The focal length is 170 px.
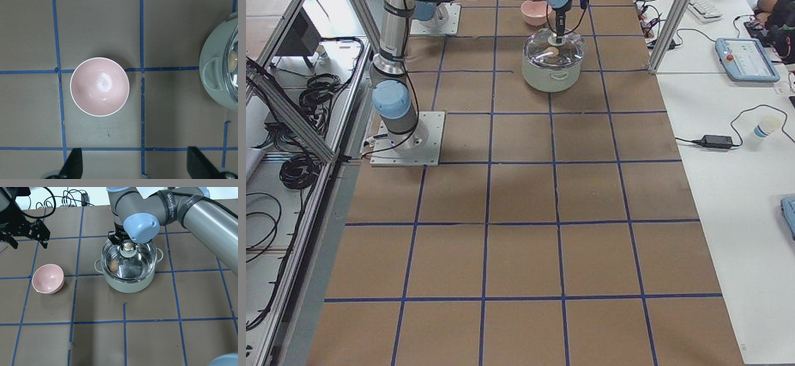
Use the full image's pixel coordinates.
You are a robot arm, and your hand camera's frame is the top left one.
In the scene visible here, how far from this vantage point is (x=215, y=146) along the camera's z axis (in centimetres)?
50.5

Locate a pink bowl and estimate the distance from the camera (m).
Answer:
[99, 86], 0.488 m

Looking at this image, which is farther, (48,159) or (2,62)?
(48,159)

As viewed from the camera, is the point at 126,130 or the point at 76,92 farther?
the point at 126,130

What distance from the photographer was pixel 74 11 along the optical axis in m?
0.47

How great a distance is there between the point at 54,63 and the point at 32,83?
0.09 m

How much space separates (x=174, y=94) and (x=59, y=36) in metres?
0.36

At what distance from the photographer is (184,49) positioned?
0.47 meters

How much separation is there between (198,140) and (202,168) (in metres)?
0.43

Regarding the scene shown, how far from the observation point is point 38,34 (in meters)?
0.49

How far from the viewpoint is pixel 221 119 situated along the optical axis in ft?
1.62

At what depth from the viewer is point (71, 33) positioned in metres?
0.48

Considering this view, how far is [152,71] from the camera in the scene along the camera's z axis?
1.590 ft

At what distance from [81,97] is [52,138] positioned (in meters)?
0.18

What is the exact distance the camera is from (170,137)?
508 millimetres

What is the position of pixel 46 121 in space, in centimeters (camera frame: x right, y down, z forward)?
(-22.7, 9.8, 52.2)

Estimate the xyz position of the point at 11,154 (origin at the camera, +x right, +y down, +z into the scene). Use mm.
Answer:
(-346, 209, 544)

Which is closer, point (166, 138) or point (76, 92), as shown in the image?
point (76, 92)
